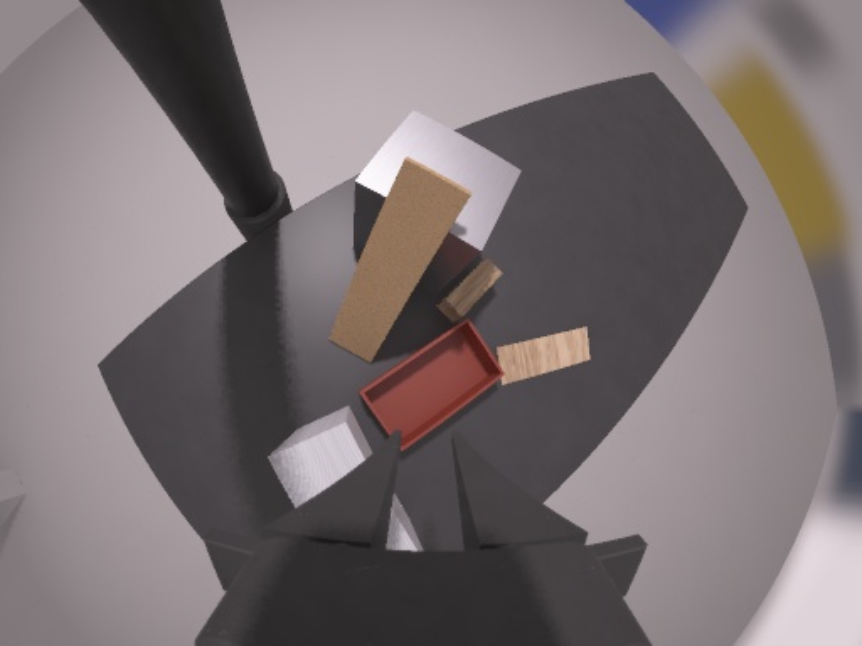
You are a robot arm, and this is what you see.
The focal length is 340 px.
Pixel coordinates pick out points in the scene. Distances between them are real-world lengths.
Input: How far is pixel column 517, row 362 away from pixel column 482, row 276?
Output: 13 centimeters.
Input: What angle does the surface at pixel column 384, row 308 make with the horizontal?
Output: 57°.
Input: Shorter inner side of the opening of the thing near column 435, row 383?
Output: 8 centimeters.
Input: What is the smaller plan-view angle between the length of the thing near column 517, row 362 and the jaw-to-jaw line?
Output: 13°.
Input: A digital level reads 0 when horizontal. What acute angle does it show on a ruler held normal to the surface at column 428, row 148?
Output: 90°.
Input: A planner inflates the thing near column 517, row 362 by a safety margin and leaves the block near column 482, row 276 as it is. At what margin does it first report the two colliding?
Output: 7 centimeters.
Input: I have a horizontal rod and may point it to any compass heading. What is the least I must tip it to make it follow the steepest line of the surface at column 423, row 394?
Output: 0°.
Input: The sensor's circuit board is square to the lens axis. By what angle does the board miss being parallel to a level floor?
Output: 16°.
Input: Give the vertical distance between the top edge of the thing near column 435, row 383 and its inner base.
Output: 4 centimeters.
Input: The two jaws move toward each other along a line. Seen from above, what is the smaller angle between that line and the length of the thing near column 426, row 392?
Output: 36°.
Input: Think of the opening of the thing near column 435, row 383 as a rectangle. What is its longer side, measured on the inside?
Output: 15 centimeters.
